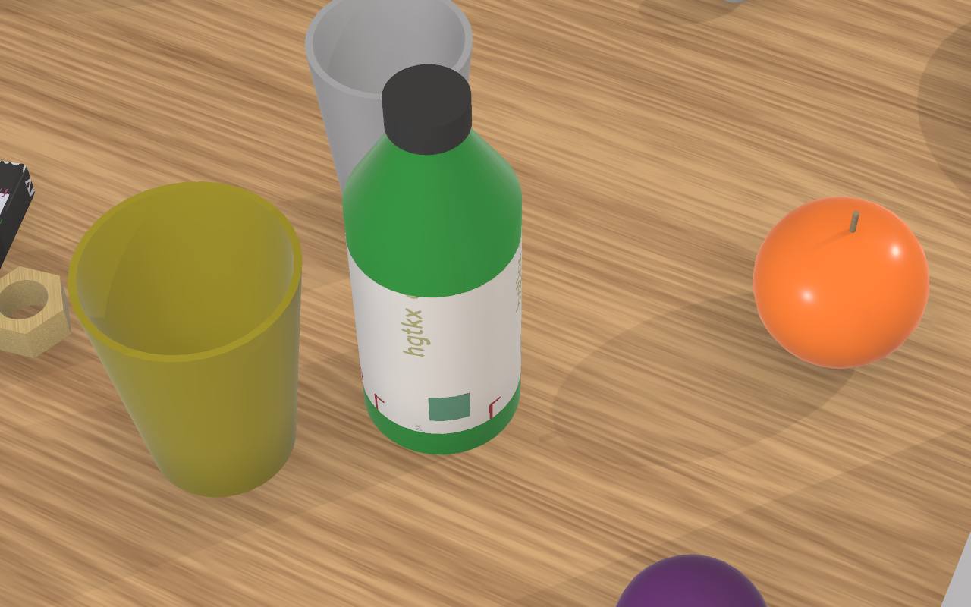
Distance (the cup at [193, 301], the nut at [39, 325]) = 7.7 cm
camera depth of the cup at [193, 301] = 68.6 cm
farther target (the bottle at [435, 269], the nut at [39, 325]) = the nut
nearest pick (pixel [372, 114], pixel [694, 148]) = pixel [372, 114]
